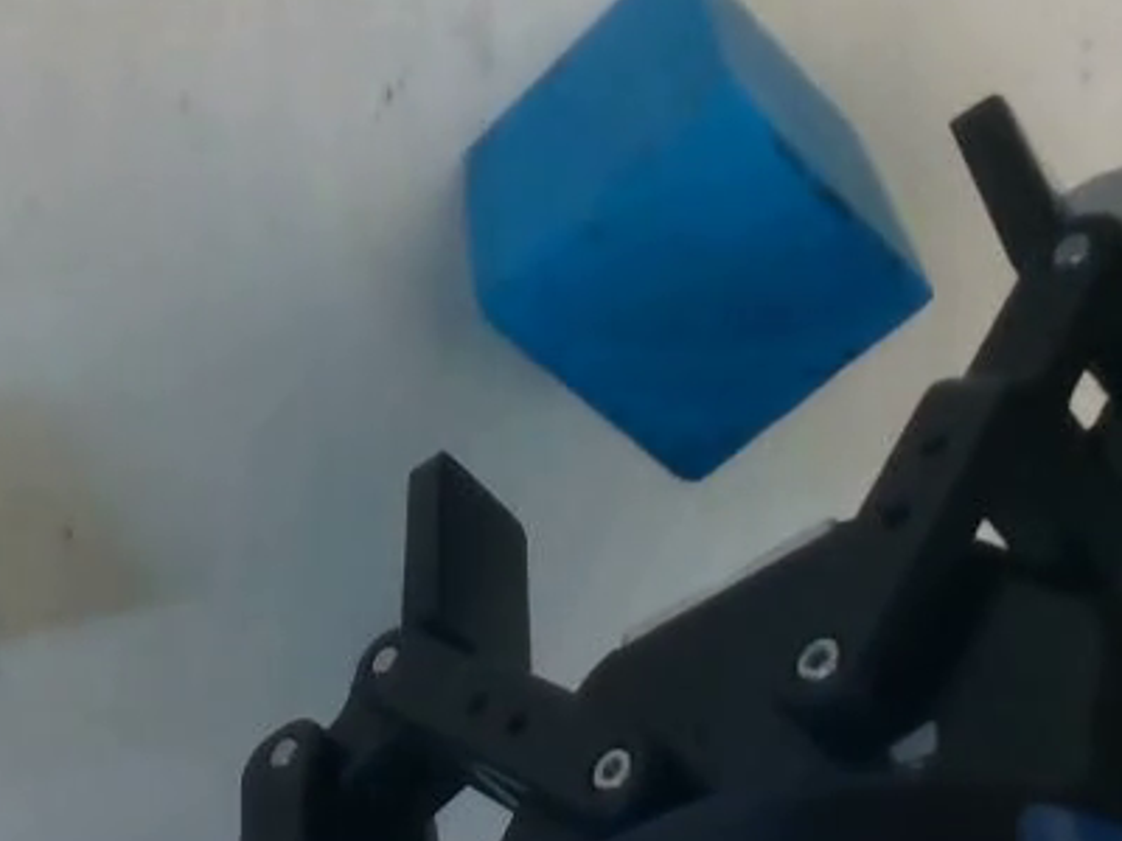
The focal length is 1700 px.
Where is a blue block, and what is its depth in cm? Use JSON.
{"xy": [688, 203], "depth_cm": 23.7}
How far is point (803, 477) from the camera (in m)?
0.33
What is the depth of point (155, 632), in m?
0.35
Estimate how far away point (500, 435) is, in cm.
32.2
